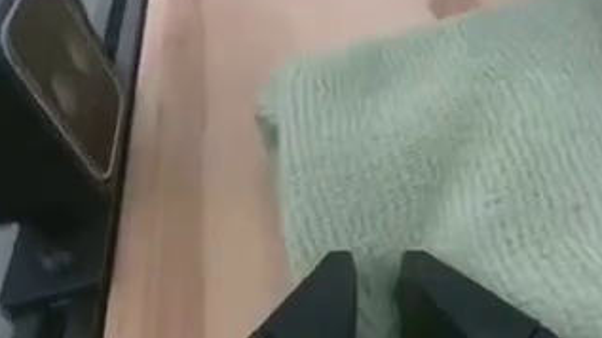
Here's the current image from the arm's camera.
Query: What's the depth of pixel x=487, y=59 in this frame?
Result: 6.0 inches
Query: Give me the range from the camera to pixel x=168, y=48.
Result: 8.1 inches
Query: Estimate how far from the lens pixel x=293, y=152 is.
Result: 5.6 inches
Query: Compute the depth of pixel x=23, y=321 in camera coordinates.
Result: 5.3 inches
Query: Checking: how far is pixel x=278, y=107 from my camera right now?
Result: 6.1 inches
